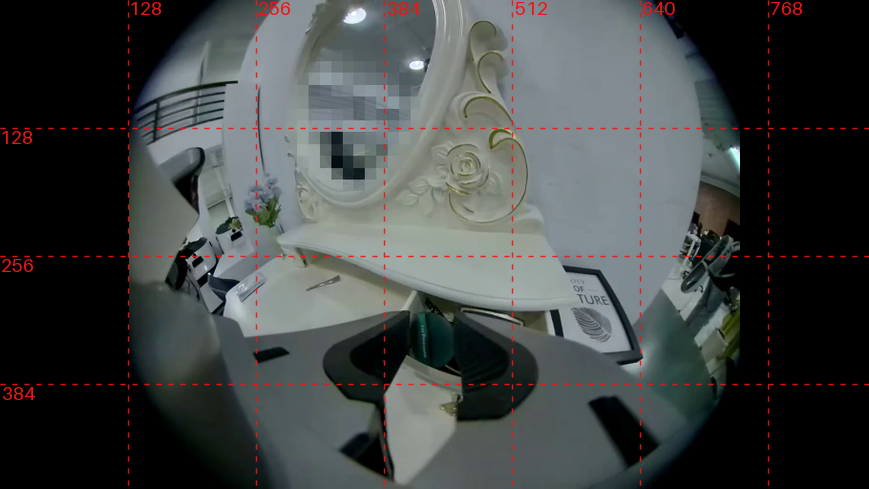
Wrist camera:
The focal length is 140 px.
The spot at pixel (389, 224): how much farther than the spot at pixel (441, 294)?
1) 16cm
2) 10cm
1)
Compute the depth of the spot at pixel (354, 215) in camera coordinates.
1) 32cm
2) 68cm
1)
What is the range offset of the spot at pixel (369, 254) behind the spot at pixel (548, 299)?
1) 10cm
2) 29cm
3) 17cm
1)
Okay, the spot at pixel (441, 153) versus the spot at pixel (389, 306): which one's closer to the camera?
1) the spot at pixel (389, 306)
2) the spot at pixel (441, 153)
2)
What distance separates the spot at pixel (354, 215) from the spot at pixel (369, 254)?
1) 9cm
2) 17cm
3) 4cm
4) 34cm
2)
